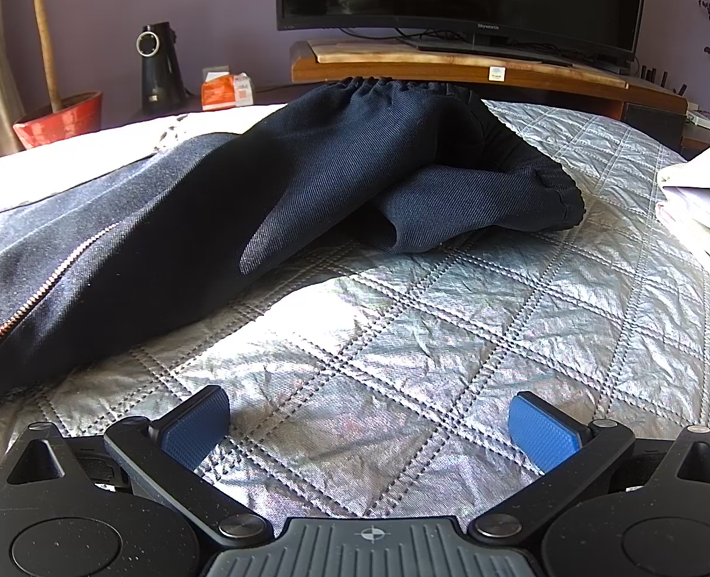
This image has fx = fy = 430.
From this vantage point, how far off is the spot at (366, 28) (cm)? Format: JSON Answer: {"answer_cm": 101.1}
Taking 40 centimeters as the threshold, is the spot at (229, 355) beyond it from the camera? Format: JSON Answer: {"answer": false}
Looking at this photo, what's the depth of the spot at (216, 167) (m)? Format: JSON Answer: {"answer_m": 0.198}
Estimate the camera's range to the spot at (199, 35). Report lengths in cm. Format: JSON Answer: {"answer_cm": 105.0}
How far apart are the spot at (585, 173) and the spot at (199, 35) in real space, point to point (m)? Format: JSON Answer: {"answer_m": 1.172}
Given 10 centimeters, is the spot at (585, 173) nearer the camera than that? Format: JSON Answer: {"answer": false}
